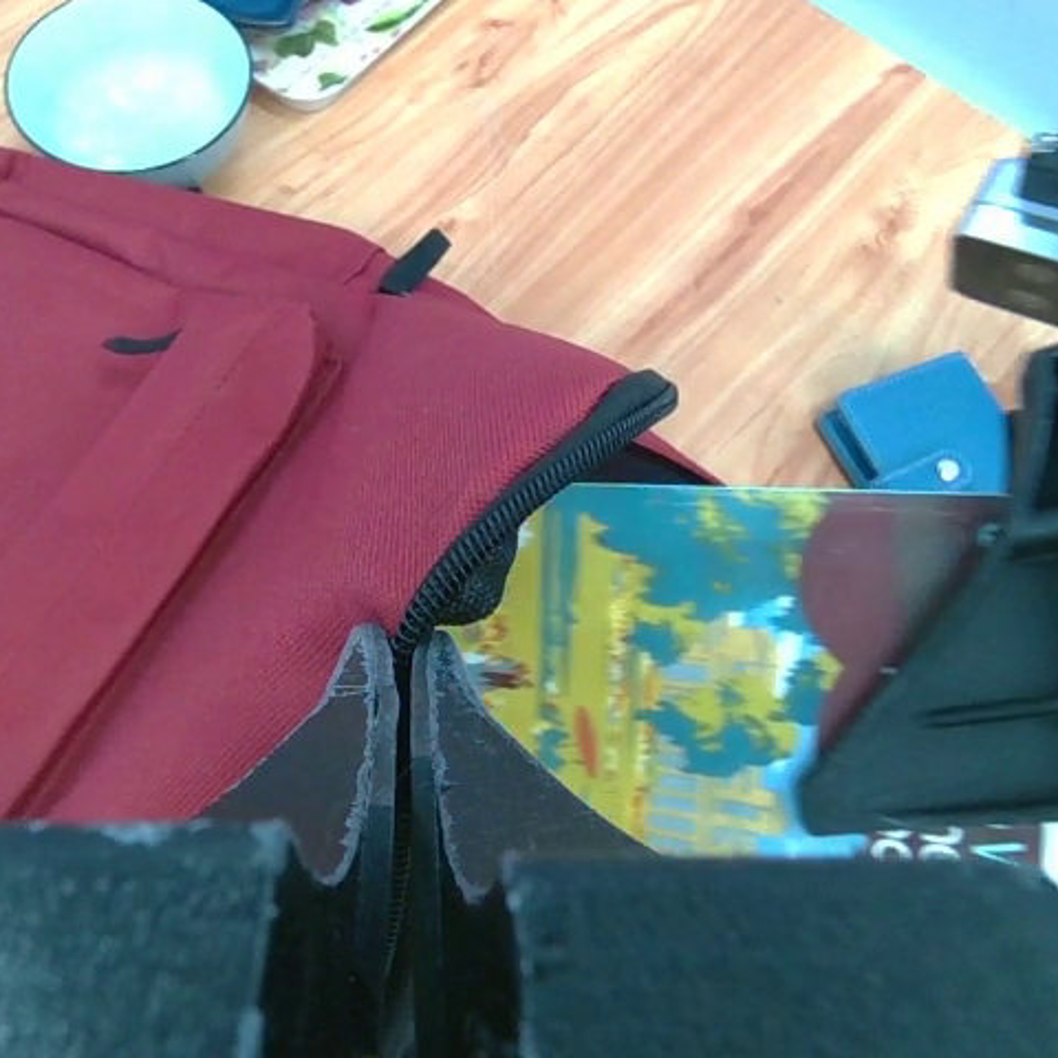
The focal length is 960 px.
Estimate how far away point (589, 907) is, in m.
0.032
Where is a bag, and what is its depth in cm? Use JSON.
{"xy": [102, 435], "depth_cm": 35.1}
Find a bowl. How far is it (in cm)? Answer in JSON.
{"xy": [126, 67], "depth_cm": 45.9}
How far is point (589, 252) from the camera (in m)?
0.476
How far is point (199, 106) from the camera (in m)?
0.453
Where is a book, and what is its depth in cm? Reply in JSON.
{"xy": [686, 644], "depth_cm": 24.7}
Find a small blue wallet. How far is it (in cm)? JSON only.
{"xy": [913, 428], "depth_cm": 42.7}
